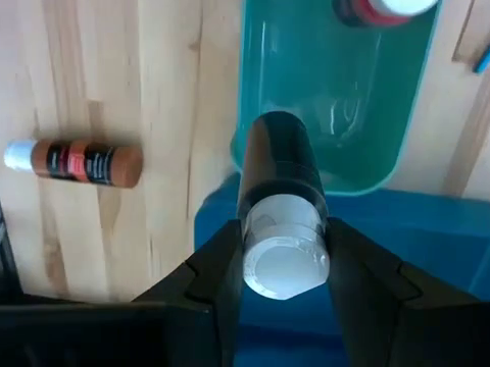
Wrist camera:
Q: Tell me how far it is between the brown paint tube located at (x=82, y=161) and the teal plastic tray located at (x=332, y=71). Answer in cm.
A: 19.5 cm
